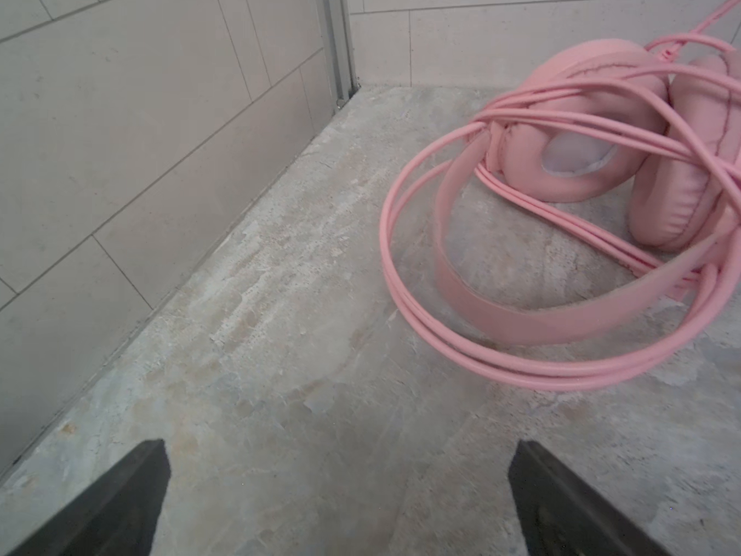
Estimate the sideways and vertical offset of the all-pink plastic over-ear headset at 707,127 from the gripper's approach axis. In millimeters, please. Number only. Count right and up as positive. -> [172, 59]
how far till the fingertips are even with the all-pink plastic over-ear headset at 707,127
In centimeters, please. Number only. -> 11.0
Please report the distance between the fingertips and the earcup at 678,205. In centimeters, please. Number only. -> 20.2
